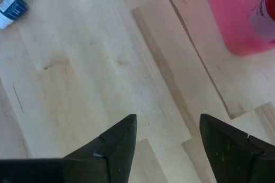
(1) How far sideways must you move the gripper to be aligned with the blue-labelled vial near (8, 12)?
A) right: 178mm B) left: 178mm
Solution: B) left: 178mm
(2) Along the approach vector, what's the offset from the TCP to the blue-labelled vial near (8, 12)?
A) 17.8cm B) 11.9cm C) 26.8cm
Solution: B) 11.9cm
